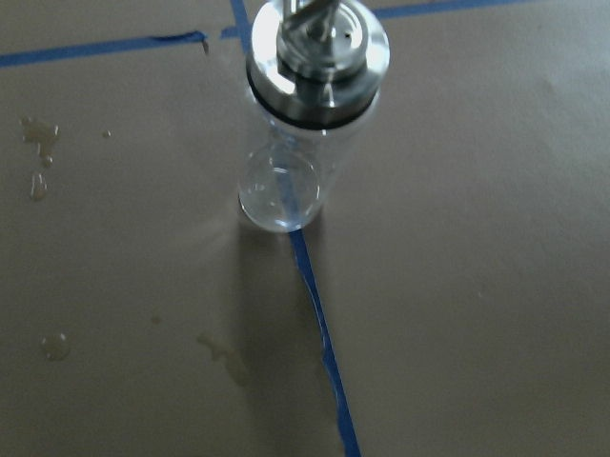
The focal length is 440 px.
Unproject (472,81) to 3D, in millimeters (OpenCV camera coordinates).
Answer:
(138, -121, 366)

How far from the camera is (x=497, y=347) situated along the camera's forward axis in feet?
1.038

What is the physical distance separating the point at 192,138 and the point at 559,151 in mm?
295

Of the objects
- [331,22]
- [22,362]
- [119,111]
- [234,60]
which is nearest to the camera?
[331,22]

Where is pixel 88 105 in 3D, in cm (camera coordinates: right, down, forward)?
(-15.3, -8.6, 30.9)

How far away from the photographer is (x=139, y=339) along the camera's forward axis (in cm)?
28.0

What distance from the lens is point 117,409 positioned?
0.269 metres

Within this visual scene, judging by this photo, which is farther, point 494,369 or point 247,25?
point 247,25

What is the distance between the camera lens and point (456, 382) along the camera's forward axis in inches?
12.03

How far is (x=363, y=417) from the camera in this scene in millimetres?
290

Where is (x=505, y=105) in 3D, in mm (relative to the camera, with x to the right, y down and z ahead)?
(165, -101, 366)

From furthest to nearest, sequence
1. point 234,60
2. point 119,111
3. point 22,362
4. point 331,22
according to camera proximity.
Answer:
1. point 234,60
2. point 119,111
3. point 22,362
4. point 331,22

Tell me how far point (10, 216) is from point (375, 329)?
25.2 centimetres

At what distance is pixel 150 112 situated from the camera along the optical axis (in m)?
0.315

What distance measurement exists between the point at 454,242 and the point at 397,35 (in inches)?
6.96

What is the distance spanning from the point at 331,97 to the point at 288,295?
0.569 feet

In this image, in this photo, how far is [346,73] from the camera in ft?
0.504

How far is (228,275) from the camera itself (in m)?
0.298

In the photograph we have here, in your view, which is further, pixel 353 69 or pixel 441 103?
pixel 441 103

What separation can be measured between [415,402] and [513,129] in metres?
0.229

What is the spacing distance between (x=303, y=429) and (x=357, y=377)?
0.159 ft

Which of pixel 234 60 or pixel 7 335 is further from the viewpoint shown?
pixel 234 60

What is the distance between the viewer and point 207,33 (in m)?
0.337
